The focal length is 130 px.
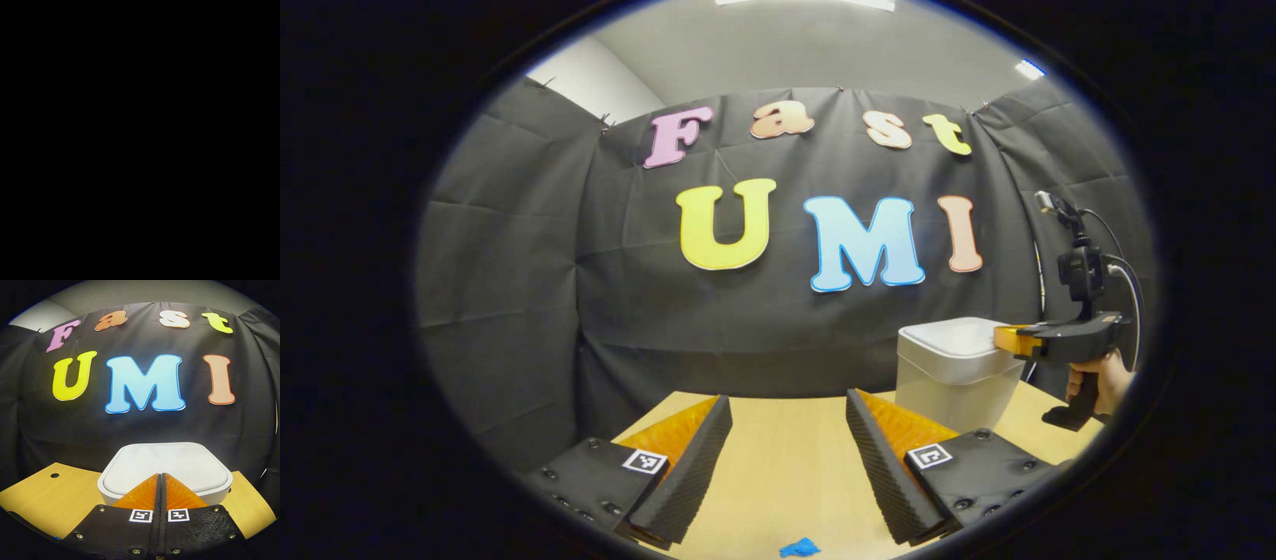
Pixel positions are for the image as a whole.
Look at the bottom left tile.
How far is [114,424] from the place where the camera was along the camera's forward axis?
55.1cm

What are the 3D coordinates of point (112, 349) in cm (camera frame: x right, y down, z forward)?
(-15.9, -39.3, 51.9)

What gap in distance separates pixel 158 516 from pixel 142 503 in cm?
2.3

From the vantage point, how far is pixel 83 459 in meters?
0.60

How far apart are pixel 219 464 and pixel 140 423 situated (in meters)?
0.39

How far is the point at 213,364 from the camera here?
46.4cm

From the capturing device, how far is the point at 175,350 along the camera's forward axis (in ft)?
1.58

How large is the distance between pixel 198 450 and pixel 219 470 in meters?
0.10

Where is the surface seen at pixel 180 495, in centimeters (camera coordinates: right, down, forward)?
(3.3, 7.9, 8.9)

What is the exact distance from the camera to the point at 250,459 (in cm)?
46.6

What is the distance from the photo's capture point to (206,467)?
0.17 m

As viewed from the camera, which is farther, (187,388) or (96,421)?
(96,421)

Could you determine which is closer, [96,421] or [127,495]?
[127,495]

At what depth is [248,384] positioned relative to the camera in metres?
0.44

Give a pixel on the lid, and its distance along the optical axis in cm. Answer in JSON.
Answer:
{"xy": [165, 467], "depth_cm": 19.2}

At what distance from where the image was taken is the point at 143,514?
61mm

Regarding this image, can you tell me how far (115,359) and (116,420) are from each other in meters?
0.33
